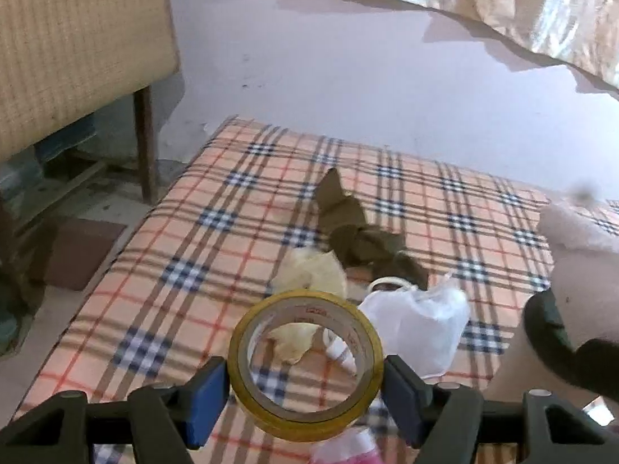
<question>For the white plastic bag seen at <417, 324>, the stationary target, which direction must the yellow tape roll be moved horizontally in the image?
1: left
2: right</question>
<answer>2</answer>
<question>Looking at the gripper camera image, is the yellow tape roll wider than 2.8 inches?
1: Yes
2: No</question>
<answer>2</answer>
